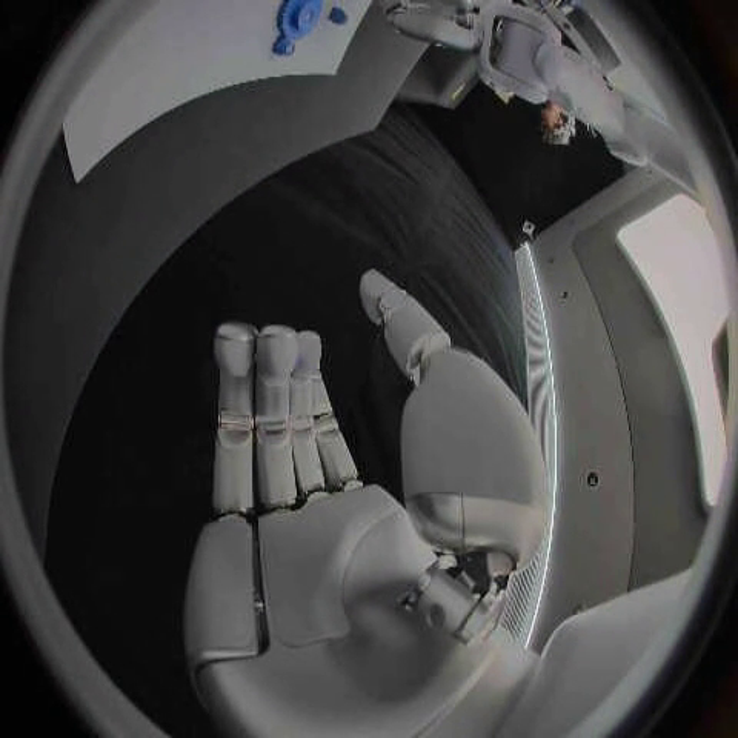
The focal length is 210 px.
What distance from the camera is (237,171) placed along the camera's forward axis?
0.23m

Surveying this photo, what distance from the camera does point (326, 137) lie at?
0.39 meters

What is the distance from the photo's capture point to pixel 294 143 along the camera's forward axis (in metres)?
0.30
